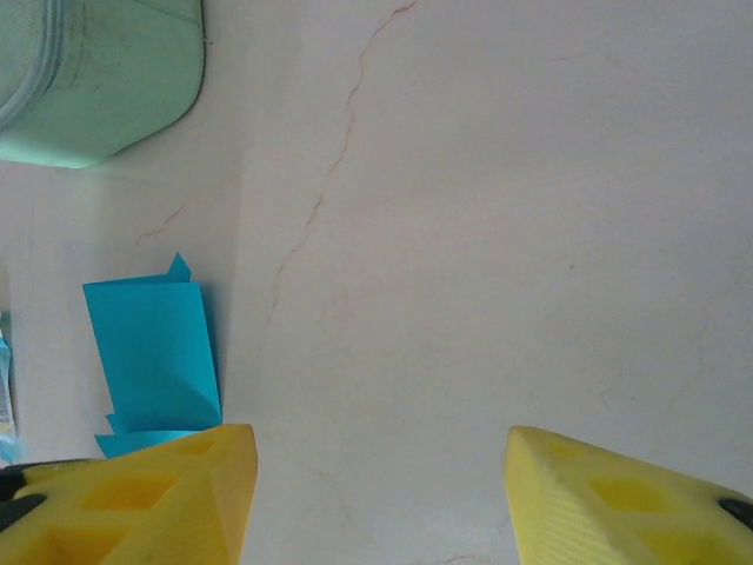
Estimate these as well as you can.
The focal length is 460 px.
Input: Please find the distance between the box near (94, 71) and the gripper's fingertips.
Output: 10.4 inches
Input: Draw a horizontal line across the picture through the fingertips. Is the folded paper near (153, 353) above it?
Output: yes
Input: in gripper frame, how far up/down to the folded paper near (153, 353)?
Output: 4.3 inches down
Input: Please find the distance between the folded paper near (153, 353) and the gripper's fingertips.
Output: 10.3 inches
